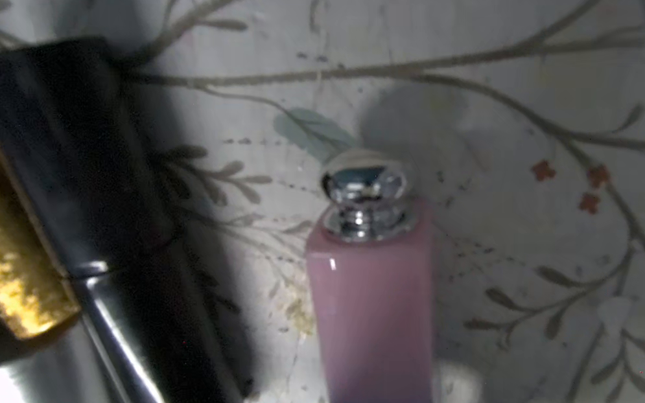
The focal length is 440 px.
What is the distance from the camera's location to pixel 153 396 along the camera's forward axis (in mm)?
93

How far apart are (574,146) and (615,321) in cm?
3.7

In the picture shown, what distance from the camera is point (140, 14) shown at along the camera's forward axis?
85mm

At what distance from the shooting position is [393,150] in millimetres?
81

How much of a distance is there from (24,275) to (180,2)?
0.179 ft

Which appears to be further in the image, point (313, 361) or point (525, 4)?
point (313, 361)

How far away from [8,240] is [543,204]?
0.098 meters

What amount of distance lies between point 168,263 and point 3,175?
3.3 centimetres

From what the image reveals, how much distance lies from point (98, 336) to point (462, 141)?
75mm

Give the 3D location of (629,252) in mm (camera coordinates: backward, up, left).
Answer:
(-74, -9, -59)

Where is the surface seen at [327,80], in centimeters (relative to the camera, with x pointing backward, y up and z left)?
(-8.0, 2.0, -0.1)

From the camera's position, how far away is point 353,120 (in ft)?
0.265

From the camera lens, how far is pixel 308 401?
10.8cm

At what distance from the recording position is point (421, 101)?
0.250ft

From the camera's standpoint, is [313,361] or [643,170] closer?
[643,170]

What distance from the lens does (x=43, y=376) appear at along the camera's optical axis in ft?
0.329

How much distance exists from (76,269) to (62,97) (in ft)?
0.090

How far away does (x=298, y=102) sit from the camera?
8.3cm

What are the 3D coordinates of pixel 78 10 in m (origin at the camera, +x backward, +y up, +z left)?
(-0.088, 0.032, 0.042)

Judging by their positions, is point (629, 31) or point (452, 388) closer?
point (629, 31)

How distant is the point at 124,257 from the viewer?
0.084 m
